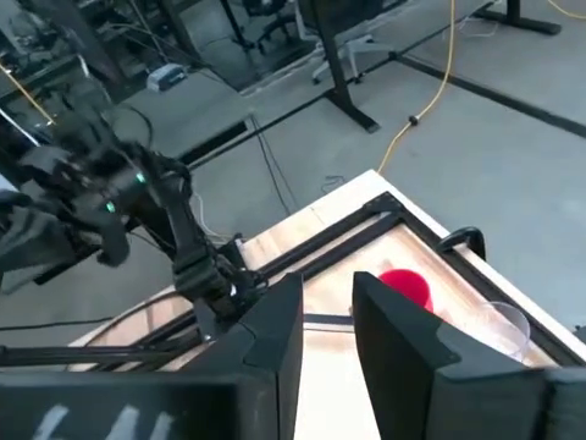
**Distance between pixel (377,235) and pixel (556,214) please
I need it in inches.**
Straight line: 52.7 in.

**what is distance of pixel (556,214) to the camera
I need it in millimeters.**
That's 1681 mm.

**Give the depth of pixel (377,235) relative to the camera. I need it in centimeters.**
That's 75.6 cm.

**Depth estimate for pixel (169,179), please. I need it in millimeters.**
Looks like 576 mm.

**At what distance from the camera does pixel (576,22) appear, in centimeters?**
Maybe 266.2 cm.

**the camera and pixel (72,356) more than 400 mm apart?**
Yes.

